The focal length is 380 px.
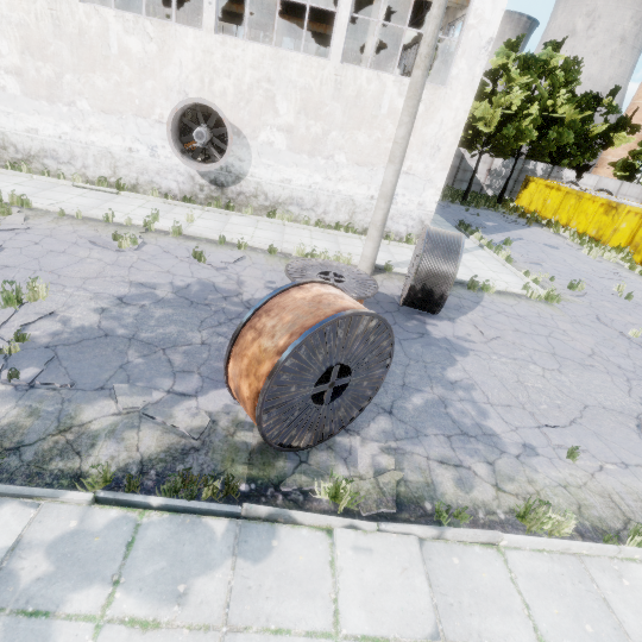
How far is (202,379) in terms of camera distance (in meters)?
5.87

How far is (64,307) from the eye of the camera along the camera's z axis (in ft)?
22.3

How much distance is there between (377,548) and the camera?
3993 mm

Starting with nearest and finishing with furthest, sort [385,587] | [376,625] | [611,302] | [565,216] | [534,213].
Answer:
[376,625] → [385,587] → [611,302] → [565,216] → [534,213]

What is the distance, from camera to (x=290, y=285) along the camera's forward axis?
180 inches

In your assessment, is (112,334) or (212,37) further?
(212,37)

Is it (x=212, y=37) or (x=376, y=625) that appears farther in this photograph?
(x=212, y=37)

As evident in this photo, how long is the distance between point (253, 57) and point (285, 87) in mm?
1305

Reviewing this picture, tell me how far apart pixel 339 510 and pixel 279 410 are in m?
1.35

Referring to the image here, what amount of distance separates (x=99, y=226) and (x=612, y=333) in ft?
49.3

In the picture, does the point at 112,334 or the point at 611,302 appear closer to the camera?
the point at 112,334

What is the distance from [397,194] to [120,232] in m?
9.87

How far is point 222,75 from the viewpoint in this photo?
12782 millimetres

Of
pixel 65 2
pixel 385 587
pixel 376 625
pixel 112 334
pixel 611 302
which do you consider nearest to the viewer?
pixel 376 625

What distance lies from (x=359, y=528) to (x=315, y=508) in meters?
0.54

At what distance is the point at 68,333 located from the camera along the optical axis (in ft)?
20.2

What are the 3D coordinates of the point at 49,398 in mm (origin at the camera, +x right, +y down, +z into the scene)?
(-3614, 1041, 4890)

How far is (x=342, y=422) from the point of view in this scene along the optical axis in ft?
17.4

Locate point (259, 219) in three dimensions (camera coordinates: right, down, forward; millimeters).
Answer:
(-2335, -3796, 14371)

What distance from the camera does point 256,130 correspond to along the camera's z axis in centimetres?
1359

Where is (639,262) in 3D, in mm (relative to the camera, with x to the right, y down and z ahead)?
(17470, -3191, 21738)

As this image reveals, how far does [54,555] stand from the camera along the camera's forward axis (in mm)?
3324

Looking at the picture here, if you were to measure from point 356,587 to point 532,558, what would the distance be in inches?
87.2
